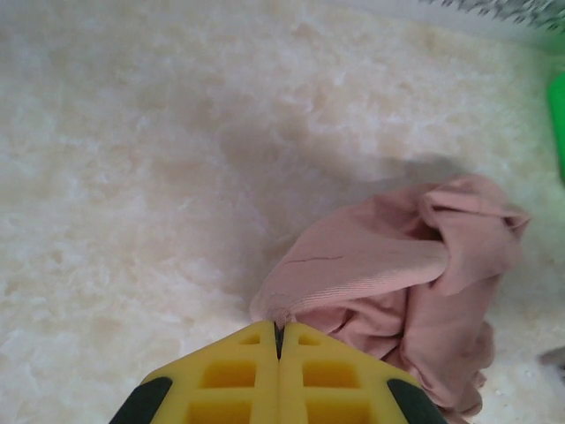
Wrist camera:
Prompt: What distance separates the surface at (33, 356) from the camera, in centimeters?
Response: 32.3

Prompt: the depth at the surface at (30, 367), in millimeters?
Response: 321

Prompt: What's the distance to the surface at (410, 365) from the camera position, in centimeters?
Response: 35.6

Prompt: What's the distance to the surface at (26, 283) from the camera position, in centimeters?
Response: 33.5

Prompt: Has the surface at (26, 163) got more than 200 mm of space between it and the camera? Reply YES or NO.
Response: YES

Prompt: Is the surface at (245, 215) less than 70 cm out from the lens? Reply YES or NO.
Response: YES

